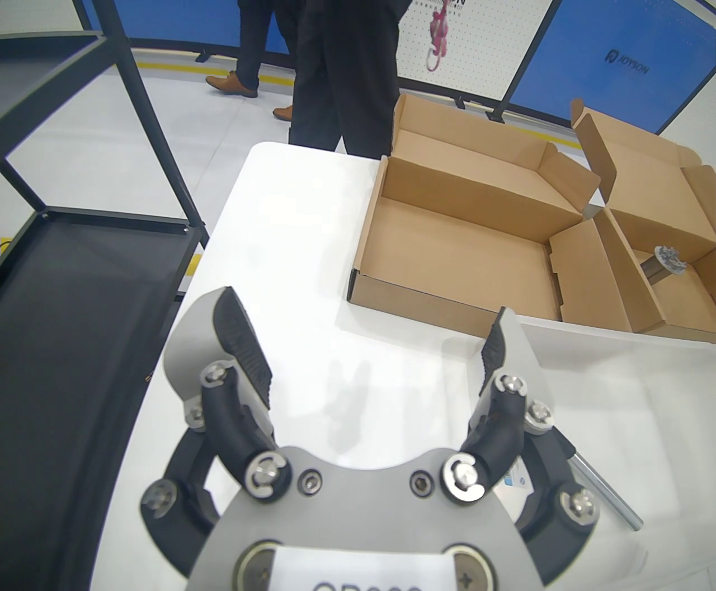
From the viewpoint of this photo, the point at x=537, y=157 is five hundred seven millimetres away.
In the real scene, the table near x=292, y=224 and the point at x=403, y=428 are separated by two hundred ninety-three millimetres, point to point.
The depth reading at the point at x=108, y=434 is three hundred sixty-nine millimetres.
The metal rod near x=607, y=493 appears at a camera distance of two hundred fifty-eight millimetres.
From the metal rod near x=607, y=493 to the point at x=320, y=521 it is three hundred eighty millimetres.
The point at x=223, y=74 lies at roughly one thousand six hundred fifteen millimetres from the camera.
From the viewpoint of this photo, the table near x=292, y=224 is three hundred seventy-six millimetres away.
